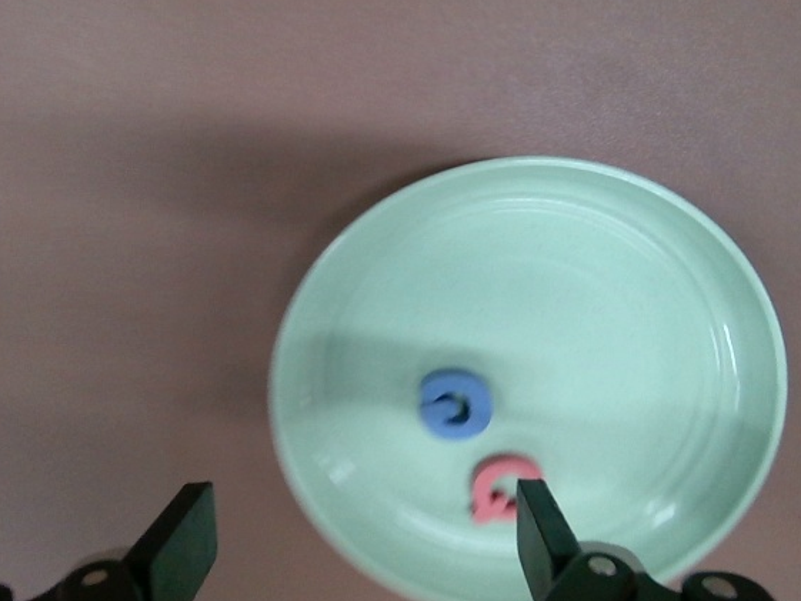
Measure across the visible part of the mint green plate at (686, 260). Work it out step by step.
Real size ≈ 19.6 cm
Edges: (276, 443), (779, 322)
Size in pixels = √((779 − 276)² + (443 − 322)²) = 517 px
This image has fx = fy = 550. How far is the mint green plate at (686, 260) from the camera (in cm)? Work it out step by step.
Depth = focal length × real size ÷ size in pixels = 550 × 19.6 ÷ 517 = 20.9 cm
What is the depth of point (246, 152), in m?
0.220
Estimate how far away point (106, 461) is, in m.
0.264
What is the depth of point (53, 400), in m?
0.257
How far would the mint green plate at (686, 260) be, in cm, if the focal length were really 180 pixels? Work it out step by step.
Depth = focal length × real size ÷ size in pixels = 180 × 19.6 ÷ 517 = 6.8 cm
